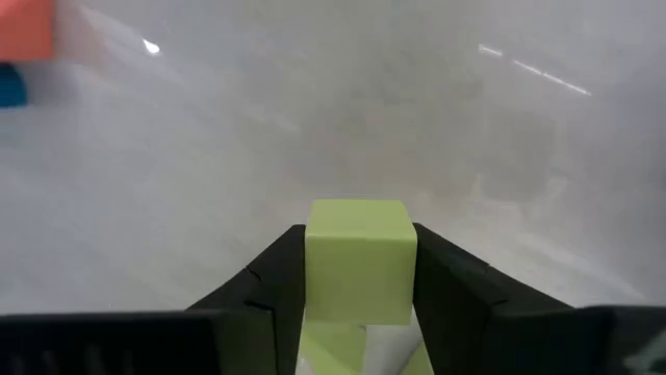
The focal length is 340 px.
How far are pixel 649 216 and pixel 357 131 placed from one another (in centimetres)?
12.1

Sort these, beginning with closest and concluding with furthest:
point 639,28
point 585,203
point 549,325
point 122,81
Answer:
point 549,325 → point 639,28 → point 585,203 → point 122,81

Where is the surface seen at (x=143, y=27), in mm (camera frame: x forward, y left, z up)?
(156, 87, 74)

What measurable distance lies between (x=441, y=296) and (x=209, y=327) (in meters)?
0.058

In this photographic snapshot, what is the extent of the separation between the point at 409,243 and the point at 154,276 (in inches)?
6.78

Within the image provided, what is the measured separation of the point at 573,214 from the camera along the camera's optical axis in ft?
0.456

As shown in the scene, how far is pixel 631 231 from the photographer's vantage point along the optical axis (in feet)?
0.446

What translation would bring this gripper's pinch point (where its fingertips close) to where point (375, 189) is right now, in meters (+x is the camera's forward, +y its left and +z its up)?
(0.046, -0.010, 0.017)

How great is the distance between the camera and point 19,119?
188 millimetres

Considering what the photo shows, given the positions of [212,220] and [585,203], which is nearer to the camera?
[585,203]

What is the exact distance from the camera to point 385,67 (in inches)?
5.44

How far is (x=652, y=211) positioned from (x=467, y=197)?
0.228ft

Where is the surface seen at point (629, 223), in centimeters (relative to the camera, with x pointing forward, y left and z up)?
(13.5, -12.0, -1.5)

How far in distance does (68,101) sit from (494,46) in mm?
207

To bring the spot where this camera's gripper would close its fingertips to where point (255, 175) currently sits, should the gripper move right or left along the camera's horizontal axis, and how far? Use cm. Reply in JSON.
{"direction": "left", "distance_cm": 4.7}

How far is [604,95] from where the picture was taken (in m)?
0.124

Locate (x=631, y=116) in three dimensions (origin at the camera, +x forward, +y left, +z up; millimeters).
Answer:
(124, -112, 26)

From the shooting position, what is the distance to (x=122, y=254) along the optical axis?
0.662 feet

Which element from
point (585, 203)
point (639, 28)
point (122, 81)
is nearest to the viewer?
point (639, 28)

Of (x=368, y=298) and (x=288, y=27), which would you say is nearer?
(x=368, y=298)

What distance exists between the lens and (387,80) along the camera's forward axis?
0.139 meters

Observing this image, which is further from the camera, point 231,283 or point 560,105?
point 560,105

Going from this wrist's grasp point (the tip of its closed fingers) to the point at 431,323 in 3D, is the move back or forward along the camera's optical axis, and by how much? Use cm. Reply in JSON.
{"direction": "back", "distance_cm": 2.4}

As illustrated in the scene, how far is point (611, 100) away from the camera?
124 mm

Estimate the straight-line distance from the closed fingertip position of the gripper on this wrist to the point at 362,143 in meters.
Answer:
0.055

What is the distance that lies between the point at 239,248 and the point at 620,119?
0.579 feet

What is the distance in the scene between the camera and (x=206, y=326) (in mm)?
35
